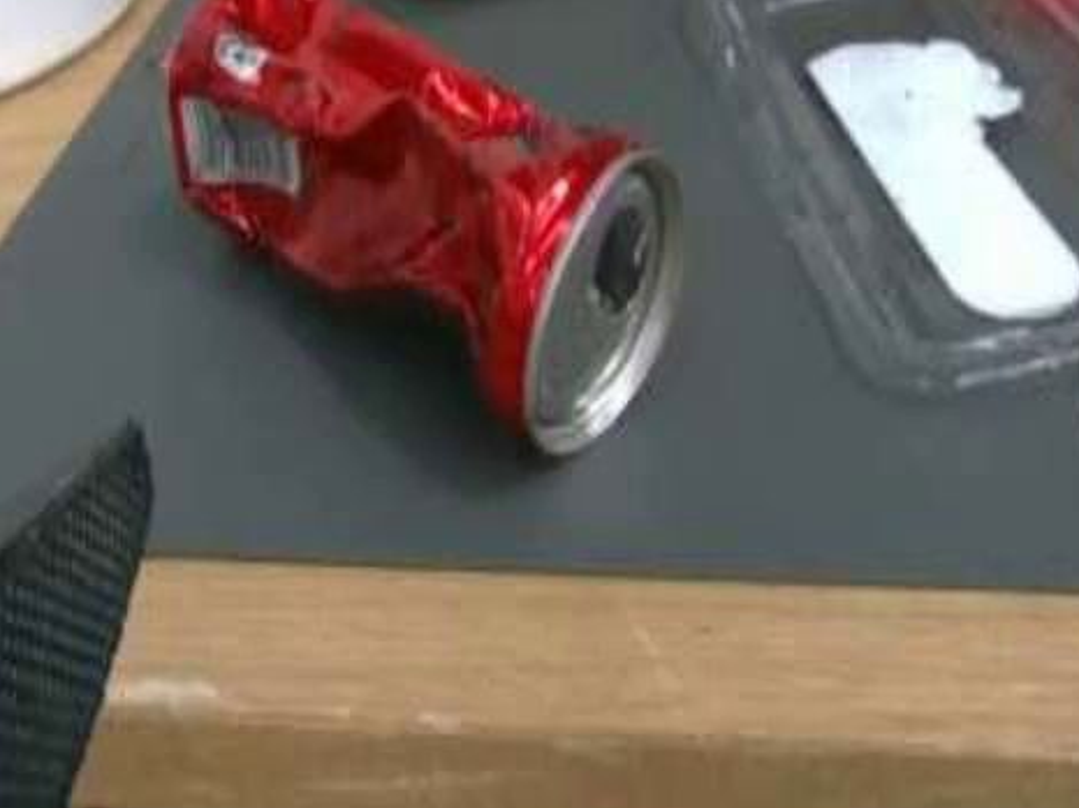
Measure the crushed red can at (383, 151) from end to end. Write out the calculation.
True size ~ 13.2 cm
Endpoints: (190, 16), (660, 345)
Size in the image = sqrt((660 - 190)**2 + (345 - 16)**2) = 574 px
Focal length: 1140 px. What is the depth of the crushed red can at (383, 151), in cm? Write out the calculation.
Distance from the camera = focal length * true size / size in the image = 1140 * 13.2 / 574 = 26.2 cm
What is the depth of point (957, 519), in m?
0.223
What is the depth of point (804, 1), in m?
0.397
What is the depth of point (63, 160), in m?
0.351
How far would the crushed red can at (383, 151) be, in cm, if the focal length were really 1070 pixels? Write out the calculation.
Distance from the camera = focal length * true size / size in the image = 1070 * 13.2 / 574 = 24.6 cm
